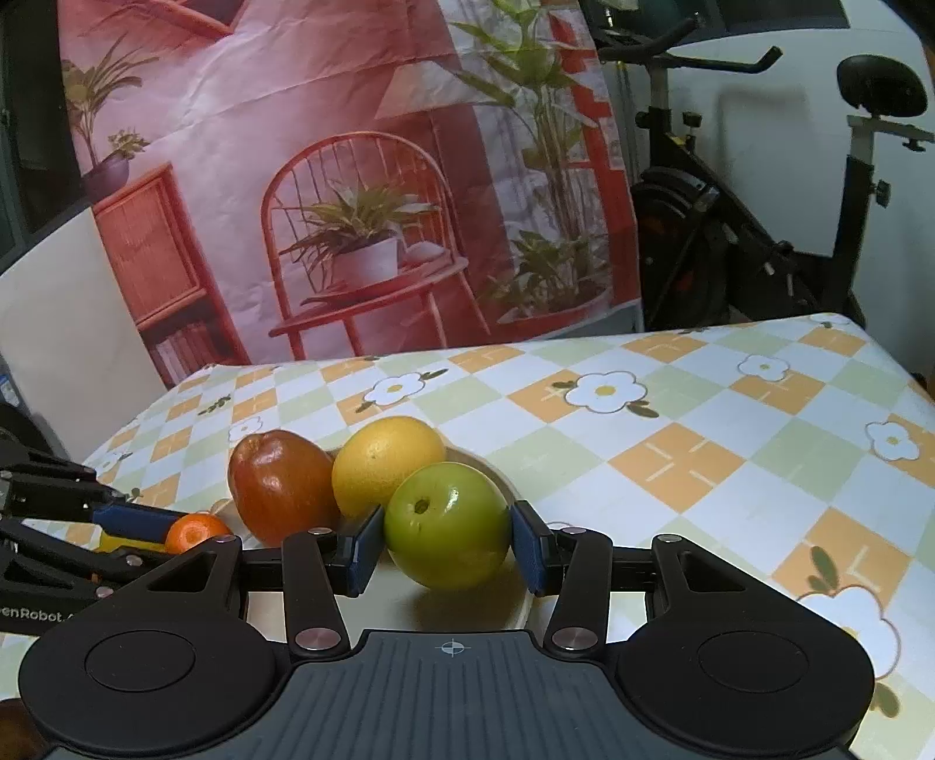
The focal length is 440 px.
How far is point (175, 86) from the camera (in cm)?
56.1
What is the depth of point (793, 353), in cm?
25.0
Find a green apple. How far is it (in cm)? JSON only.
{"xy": [447, 524], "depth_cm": 12.1}
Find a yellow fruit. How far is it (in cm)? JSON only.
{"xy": [387, 462], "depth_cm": 18.7}
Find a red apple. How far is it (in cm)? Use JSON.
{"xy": [281, 486], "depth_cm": 19.5}
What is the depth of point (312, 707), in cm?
4.3
